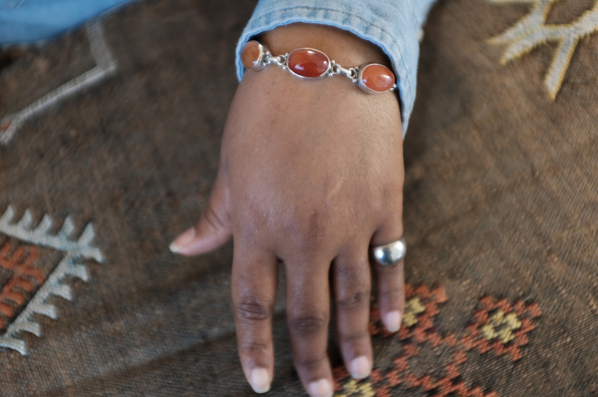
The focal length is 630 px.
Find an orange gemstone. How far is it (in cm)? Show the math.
Pixel: (308, 62)
Edges: (287, 60), (329, 65)
Span in pixels = √((329 - 287)² + (65 - 60)²) = 42 px
True span ≈ 1.8 cm
Distance from the camera = focal length · true span / span in pixels = 630 · 1.8 / 42 = 27.0 cm
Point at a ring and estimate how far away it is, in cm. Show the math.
Pixel: (390, 252)
Edges: (374, 258), (406, 246)
Span in pixels = √((406 - 374)² + (258 - 246)²) = 34 px
True span ≈ 1.6 cm
Distance from the camera = focal length · true span / span in pixels = 630 · 1.6 / 34 = 29.6 cm
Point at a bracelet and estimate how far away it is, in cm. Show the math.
Pixel: (319, 66)
Edges: (241, 52), (394, 82)
Span in pixels = √((394 - 241)² + (82 - 52)²) = 156 px
True span ≈ 6.9 cm
Distance from the camera = focal length · true span / span in pixels = 630 · 6.9 / 156 = 27.9 cm
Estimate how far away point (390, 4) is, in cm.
29.2
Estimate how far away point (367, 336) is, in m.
0.297
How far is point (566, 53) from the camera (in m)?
0.322
